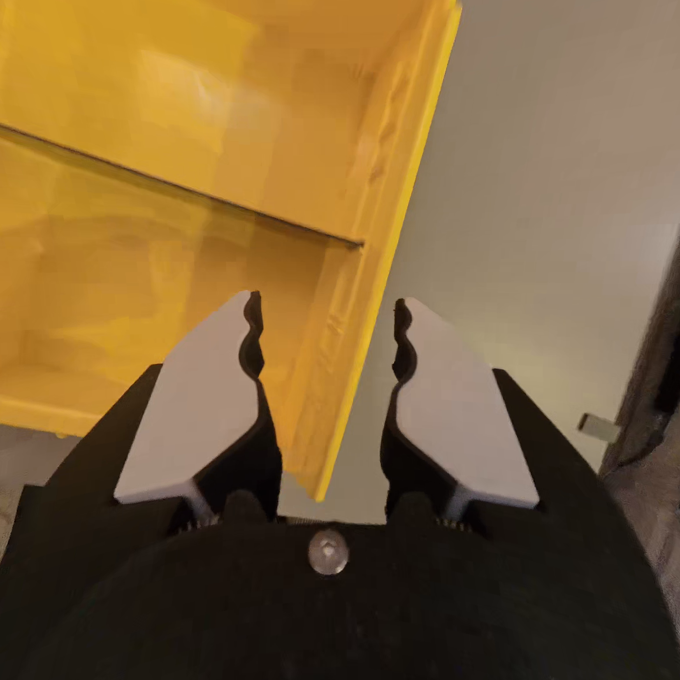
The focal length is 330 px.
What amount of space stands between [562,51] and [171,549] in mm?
400

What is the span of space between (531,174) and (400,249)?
132 millimetres

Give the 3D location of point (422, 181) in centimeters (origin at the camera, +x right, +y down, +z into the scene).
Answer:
(6.4, -12.6, 25.9)

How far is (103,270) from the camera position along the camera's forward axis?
0.21 meters

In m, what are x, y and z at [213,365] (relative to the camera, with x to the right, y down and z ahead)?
(-0.034, 0.007, 0.088)

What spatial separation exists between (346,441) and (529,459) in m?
0.22

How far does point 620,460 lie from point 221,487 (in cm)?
172.0

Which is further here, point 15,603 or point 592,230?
point 592,230

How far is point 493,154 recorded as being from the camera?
269 millimetres

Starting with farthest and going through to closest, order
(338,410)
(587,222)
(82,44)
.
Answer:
(587,222)
(82,44)
(338,410)

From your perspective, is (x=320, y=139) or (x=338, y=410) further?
(x=320, y=139)

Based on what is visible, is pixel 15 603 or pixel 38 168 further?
pixel 38 168

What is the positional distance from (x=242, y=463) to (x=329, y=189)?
0.22 metres

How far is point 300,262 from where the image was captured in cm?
24.5

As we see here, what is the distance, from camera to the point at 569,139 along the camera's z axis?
281 millimetres

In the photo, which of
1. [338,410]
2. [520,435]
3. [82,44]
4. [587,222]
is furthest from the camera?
[587,222]

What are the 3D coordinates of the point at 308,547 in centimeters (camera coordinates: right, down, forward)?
(-0.5, 3.1, 5.1)

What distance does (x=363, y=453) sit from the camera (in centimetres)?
28.7

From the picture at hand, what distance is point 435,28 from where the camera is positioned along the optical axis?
15.6cm

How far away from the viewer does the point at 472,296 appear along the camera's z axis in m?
0.29

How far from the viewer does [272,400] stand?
10.10 inches

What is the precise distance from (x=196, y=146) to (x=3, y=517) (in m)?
0.40

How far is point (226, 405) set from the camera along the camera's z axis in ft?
0.25
